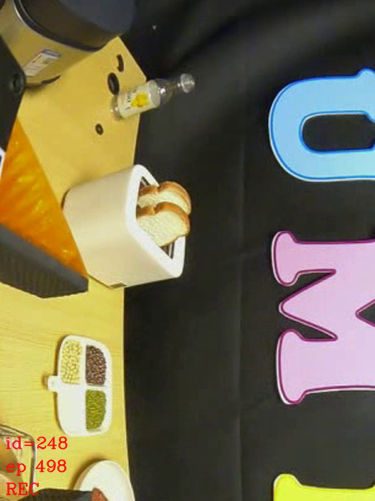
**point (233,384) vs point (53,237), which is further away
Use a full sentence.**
Looking at point (233,384) and point (53,237), the one further back is point (233,384).

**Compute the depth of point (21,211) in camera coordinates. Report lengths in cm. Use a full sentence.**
The distance between the lens and point (21,211) is 11.0 centimeters.

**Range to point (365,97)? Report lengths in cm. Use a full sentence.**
Along the camera's viewing axis, point (365,97) is 79.4 centimeters out.

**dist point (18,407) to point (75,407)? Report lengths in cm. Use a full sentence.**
As the crow flies, point (18,407) to point (75,407) is 12.6 centimeters.

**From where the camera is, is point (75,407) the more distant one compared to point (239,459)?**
No.

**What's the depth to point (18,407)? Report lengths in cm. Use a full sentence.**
The camera sees point (18,407) at a depth of 44.5 centimeters.

